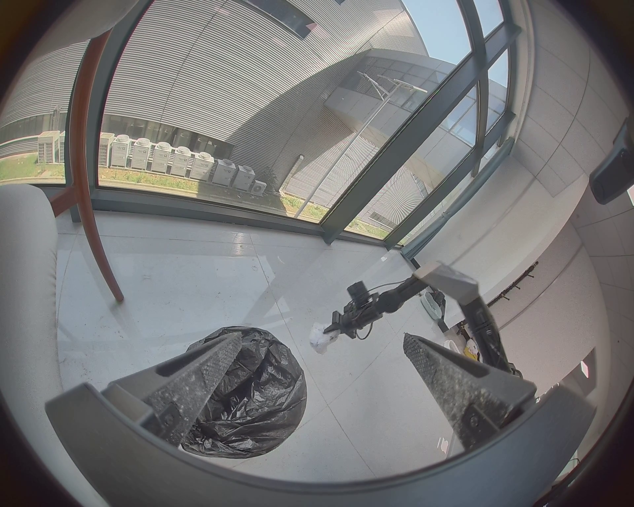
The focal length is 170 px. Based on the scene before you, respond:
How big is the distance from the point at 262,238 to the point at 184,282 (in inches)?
19.39

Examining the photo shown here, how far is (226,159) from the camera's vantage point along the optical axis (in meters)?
0.661

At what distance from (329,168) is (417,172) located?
1203 mm

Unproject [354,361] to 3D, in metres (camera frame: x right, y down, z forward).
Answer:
(0.182, 0.520, 0.732)

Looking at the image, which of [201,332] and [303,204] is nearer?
[201,332]

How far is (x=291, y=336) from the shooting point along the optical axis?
2.108 feet

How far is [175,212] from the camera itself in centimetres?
61.4

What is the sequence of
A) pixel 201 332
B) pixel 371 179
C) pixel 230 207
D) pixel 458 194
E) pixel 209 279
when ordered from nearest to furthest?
pixel 201 332, pixel 209 279, pixel 230 207, pixel 371 179, pixel 458 194

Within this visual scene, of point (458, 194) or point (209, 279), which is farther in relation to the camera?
point (458, 194)

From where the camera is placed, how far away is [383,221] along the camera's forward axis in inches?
78.23

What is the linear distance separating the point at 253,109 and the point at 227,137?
16.0 centimetres

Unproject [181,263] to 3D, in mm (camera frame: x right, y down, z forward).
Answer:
(-506, 35, 542)

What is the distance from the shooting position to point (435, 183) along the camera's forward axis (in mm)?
1929

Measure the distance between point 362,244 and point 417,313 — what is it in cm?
98.6

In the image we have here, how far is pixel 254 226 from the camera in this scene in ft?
3.128

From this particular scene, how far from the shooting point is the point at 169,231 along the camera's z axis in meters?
0.582

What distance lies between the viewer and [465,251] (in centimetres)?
247.7

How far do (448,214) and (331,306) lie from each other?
2.820 m

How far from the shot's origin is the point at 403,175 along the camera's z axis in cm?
146.5

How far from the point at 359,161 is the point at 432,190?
1641 millimetres

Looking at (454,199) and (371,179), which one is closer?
(371,179)

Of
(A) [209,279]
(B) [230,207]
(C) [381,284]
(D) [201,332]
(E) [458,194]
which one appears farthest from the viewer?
(E) [458,194]

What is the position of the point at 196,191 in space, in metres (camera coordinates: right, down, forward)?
(-0.568, -0.297, 0.689)
